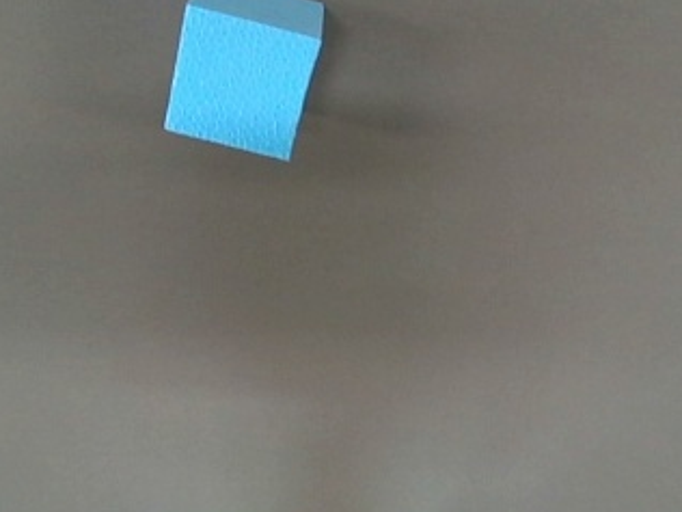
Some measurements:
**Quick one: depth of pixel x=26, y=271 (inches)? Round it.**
20 inches.

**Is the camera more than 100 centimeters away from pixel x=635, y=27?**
No.

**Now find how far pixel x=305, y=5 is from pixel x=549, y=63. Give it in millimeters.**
129 millimeters.

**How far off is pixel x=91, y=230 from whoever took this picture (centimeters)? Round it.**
48 centimeters.

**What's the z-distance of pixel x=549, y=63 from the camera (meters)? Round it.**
0.43 meters.

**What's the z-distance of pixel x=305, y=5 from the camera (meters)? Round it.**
0.40 meters.

